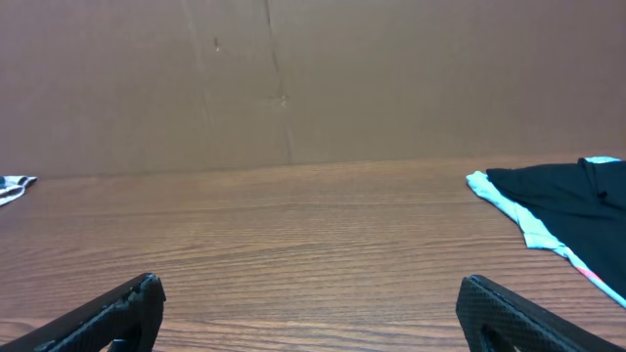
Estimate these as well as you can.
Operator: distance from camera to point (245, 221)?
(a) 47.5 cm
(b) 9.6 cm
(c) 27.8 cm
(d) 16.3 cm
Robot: a
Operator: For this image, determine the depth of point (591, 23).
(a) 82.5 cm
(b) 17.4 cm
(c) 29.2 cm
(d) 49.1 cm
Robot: d
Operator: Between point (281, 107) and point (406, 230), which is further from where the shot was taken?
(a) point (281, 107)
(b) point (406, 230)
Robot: a
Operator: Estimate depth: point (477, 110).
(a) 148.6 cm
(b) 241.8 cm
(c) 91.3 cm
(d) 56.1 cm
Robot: d
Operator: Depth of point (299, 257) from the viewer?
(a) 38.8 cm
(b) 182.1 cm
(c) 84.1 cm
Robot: a
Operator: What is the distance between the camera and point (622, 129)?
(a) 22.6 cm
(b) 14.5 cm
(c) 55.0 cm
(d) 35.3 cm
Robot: c
